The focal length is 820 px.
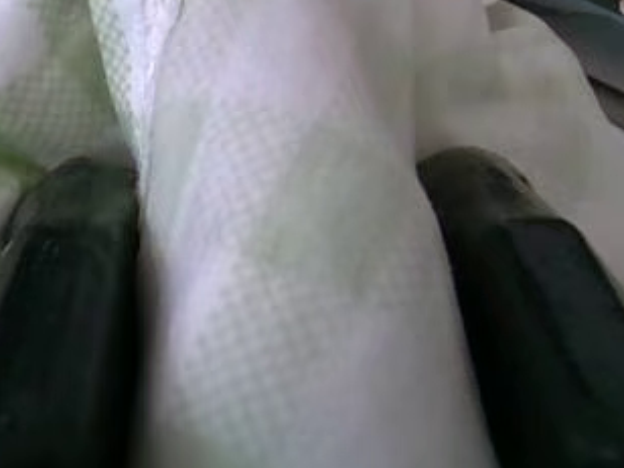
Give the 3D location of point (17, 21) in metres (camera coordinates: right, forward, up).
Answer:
(-0.033, 0.089, 0.024)

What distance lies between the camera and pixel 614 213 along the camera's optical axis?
0.122 meters

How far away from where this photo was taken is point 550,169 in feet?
0.385

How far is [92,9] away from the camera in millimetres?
86

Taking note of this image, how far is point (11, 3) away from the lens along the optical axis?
0.089 meters

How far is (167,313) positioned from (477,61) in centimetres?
7.1

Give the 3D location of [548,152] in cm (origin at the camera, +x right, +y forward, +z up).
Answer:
(3.3, 11.8, 1.2)

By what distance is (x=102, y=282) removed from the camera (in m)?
0.061

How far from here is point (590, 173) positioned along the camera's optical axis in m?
0.124

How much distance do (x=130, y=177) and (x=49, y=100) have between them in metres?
0.019

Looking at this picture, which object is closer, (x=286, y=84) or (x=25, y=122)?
(x=286, y=84)

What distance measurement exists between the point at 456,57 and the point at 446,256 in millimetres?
53

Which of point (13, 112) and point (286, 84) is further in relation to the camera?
point (13, 112)

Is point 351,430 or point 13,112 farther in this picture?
point 13,112

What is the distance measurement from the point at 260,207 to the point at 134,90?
24 millimetres

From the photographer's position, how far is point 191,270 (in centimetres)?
6.1

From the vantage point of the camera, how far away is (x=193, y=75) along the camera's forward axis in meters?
0.070

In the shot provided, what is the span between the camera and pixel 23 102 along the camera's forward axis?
88mm

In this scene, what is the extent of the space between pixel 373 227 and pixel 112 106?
4.3 cm

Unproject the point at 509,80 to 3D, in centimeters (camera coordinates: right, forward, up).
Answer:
(2.8, 12.0, 2.2)

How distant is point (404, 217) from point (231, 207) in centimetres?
1.3
